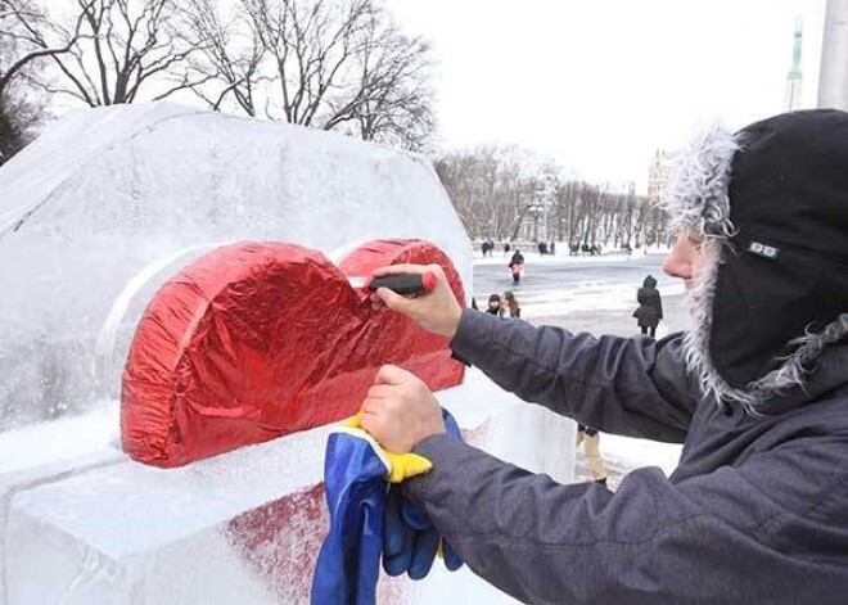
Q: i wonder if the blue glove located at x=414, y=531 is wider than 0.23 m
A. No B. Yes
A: A
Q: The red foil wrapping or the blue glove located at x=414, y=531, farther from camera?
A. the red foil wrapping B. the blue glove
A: A
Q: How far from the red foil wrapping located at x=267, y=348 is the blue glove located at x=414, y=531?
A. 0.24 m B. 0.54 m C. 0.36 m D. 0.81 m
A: B
